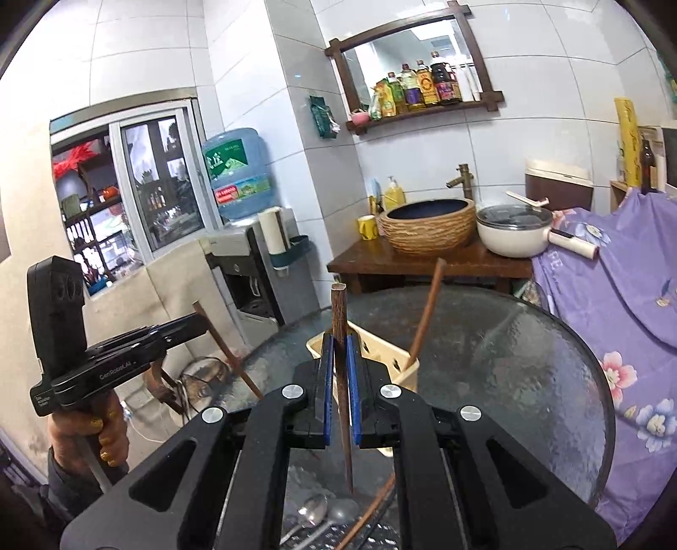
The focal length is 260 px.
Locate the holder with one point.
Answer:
(402,363)

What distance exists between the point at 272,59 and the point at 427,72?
0.672 metres

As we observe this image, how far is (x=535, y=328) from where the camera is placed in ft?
1.376

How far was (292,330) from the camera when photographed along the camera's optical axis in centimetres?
68.1

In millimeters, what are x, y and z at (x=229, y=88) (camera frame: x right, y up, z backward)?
(-565, 960, -1012)

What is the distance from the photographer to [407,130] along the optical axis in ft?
3.541

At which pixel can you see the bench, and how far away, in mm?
[507, 347], 413 mm

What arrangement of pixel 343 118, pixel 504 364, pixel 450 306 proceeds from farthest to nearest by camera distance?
pixel 343 118 > pixel 450 306 > pixel 504 364

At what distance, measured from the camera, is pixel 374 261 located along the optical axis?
3.256ft

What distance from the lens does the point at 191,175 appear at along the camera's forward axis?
107.5cm

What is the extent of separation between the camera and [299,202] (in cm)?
110.9

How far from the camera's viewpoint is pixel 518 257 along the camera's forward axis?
0.681 meters

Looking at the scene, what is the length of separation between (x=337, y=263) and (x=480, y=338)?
70.0cm

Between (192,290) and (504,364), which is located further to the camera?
(192,290)

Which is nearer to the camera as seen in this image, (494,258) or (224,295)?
(494,258)

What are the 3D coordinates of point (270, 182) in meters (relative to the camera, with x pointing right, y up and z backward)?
(-0.315, 0.427, -1.141)

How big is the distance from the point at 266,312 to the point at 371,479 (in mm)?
957

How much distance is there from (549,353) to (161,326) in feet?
1.894

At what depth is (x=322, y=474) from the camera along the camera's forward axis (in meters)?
0.290
